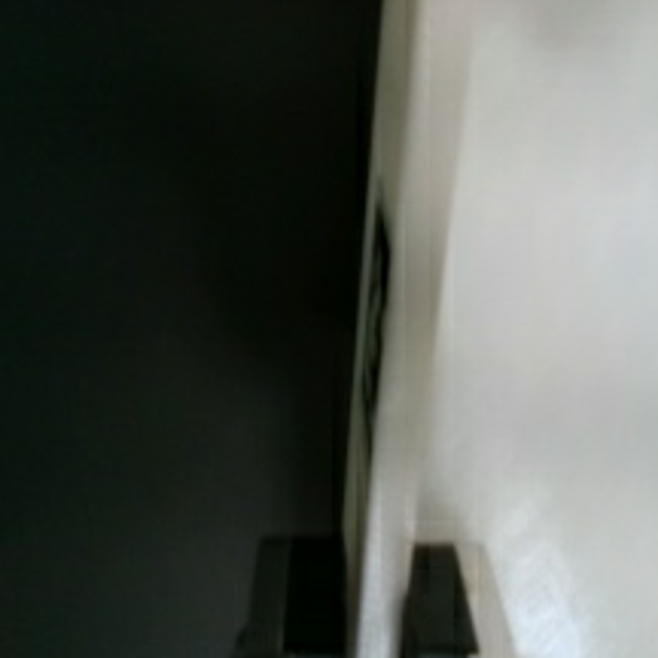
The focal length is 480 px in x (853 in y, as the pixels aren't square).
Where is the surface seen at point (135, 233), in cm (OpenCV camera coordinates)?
(-4.0, -1.1, 9.9)

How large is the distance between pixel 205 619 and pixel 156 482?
24 millimetres

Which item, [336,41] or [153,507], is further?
[153,507]

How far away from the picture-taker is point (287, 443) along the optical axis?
0.360ft

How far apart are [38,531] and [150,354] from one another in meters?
0.039

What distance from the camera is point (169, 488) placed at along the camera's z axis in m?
0.112

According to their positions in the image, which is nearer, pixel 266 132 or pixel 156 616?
pixel 266 132

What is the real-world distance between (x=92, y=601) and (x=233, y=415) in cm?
4.6

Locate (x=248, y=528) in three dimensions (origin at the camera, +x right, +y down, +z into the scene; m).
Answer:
(-0.019, 0.027, 0.115)

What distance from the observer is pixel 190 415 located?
0.354 ft

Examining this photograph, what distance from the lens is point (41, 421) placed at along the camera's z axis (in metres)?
0.109

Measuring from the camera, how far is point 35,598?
0.119 metres

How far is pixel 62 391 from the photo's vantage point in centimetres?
10.7

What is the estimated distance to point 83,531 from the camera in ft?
0.377

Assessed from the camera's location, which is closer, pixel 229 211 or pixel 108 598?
pixel 229 211

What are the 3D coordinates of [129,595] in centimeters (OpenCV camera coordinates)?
(-4.9, 3.7, 11.9)

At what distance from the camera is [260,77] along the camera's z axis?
0.303ft

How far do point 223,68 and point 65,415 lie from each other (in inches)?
2.24

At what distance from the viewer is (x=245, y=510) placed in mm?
113
